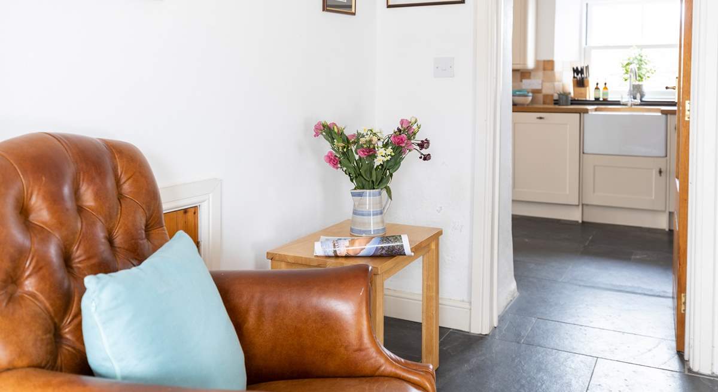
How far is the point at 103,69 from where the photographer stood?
1788 mm

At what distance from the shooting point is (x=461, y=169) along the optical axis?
9.82 feet

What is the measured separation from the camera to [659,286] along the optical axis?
3.72 metres

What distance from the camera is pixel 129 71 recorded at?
1.87m

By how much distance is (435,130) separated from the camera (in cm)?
303

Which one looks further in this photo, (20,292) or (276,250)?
(276,250)

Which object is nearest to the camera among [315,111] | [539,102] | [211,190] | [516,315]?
[211,190]

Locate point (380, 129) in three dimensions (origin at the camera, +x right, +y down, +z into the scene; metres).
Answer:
(0.10, -0.31, 3.14)

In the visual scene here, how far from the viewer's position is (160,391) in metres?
1.03

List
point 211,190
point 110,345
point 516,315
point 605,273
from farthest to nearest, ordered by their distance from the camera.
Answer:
point 605,273, point 516,315, point 211,190, point 110,345

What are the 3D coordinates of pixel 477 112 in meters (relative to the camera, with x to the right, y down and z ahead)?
(0.50, -0.36, 2.89)

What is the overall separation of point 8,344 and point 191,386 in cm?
32

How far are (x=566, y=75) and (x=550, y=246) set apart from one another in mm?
2148

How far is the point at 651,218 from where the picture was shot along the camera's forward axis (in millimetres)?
5230

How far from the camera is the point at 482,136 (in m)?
2.90

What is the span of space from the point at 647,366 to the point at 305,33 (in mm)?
1854

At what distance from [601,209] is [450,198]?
2.81m

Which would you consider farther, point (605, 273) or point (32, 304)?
point (605, 273)

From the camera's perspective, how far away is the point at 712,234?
248 cm

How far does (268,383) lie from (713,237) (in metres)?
1.80

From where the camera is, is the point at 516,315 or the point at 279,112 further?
the point at 516,315

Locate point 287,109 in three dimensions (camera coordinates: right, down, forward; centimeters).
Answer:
(-27, -33, 257)

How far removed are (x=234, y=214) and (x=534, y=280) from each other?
6.90 ft
